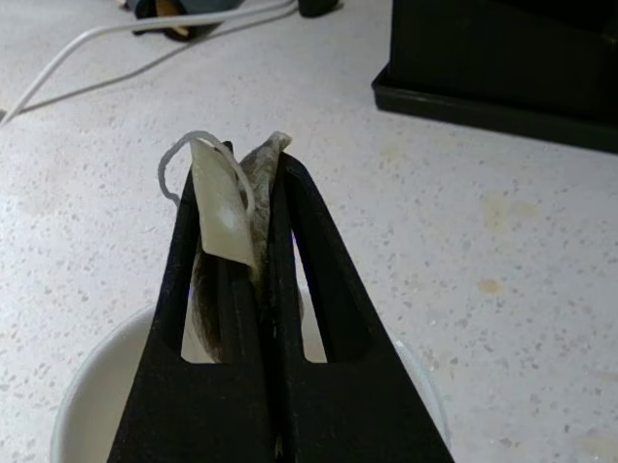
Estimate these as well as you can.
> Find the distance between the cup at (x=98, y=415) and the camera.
About 150 millimetres
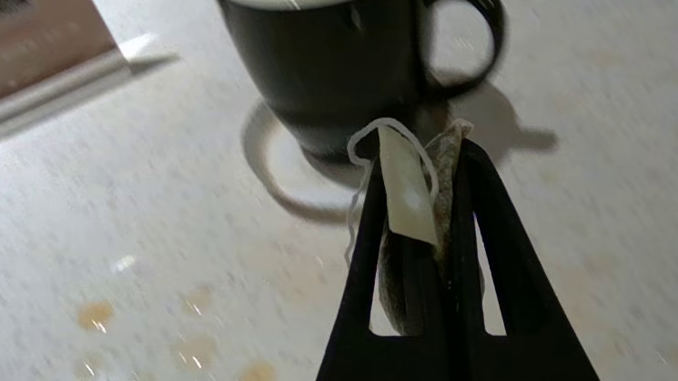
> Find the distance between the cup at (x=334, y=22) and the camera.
About 212 millimetres
